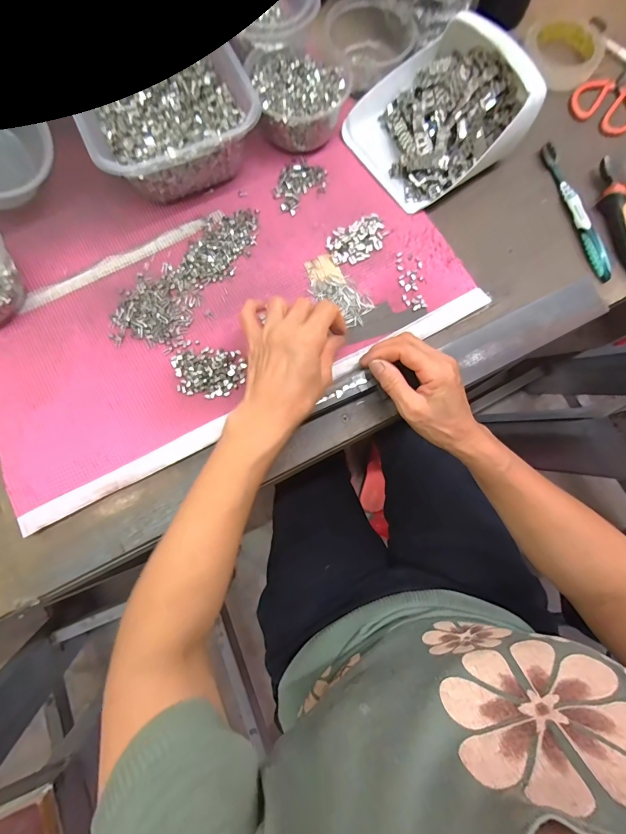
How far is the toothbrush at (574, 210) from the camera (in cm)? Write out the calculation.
Edge pixels: (546, 143), (608, 281)
Physical size parallel to the image plane ≈ 18.0 cm
Size in pixels = √((608 - 546)² + (281 - 143)²) = 151 px
Focal length ≈ 380 px
Depth = focal length · physical size / size in pixels = 380 · 18.0 / 151 = 45.3 cm
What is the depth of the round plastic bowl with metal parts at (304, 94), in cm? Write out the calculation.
Edge pixels: (294, 48), (294, 153)
Physical size parallel to the image plane ≈ 12.2 cm
Size in pixels = 153 - 48 = 105 px
Depth = focal length · physical size / size in pixels = 380 · 12.2 / 105 = 44.2 cm
